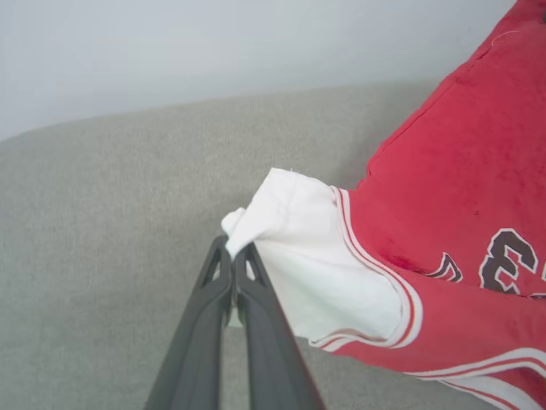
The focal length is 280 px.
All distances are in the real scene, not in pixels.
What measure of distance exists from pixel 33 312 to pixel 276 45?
49.6cm

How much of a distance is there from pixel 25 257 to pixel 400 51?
69.3cm

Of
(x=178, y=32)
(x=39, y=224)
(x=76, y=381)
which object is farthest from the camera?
(x=178, y=32)

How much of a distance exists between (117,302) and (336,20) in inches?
20.49

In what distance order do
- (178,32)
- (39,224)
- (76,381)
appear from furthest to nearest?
(178,32)
(39,224)
(76,381)

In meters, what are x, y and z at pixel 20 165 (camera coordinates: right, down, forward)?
(-0.316, -0.049, 0.303)

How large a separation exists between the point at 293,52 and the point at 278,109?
0.605 feet

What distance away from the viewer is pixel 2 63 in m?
0.33

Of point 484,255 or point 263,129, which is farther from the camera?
point 263,129

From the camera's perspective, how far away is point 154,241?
0.26 metres

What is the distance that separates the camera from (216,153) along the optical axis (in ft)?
1.06

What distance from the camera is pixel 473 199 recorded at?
0.28 metres

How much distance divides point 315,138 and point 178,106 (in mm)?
189

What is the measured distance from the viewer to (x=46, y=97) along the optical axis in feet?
1.30

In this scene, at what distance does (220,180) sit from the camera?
30.1 centimetres

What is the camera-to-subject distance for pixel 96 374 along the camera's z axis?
0.21 meters

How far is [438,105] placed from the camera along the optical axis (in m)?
0.31

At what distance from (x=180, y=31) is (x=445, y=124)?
1.221 ft

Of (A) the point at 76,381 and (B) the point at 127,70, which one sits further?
(B) the point at 127,70

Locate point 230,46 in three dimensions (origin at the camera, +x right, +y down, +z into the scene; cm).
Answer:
(-6.9, -25.9, 43.8)

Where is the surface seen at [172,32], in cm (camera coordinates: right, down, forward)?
(-14.9, -25.8, 38.8)

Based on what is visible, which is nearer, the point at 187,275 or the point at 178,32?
the point at 187,275

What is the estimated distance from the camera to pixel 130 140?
0.33 metres
